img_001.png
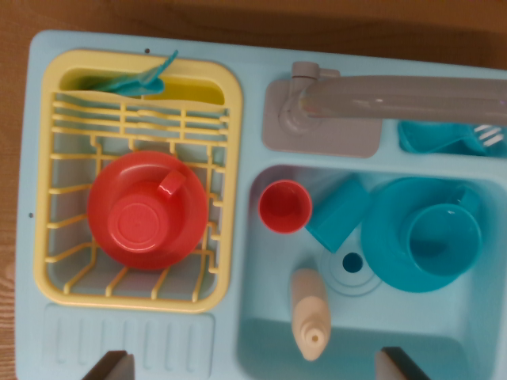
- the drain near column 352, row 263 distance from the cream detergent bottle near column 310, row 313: 10.4 cm
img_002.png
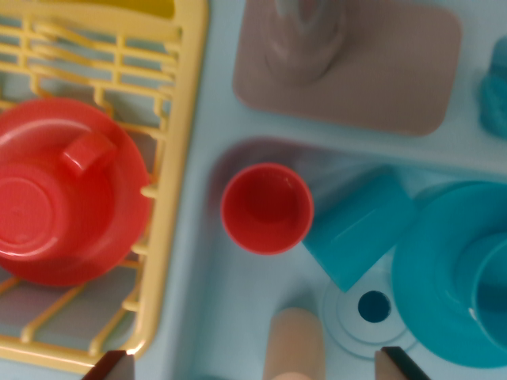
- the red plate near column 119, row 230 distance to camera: 25.5 cm
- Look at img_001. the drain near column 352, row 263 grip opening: 1.8 cm
